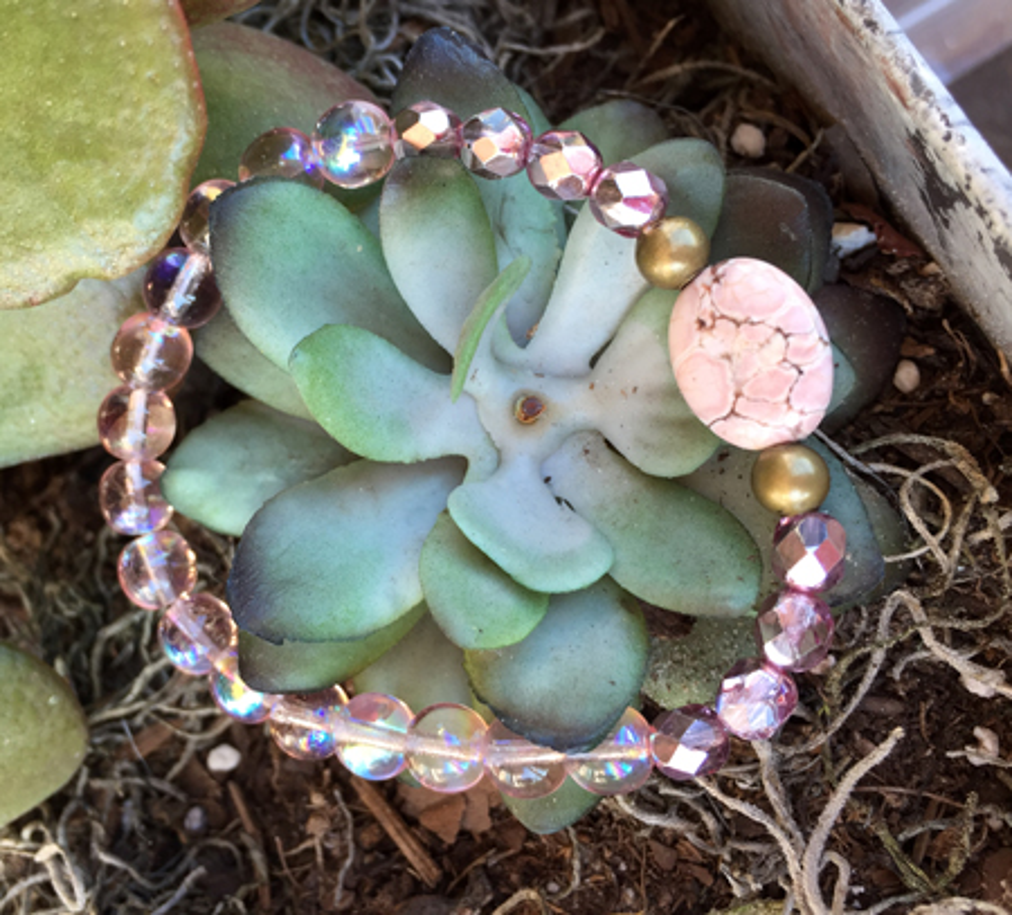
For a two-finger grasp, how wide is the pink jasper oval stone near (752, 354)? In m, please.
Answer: 0.014 m.
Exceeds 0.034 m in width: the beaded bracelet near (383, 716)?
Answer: Yes.
